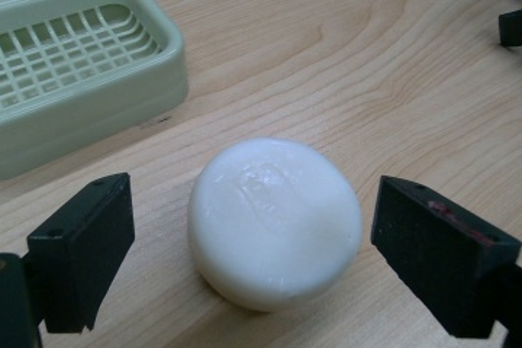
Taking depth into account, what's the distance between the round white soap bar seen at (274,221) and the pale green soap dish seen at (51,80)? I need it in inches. 5.3 in.
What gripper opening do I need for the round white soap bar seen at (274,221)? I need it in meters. 0.060 m.
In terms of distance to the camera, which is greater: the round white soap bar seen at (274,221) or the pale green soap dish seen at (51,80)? The pale green soap dish.
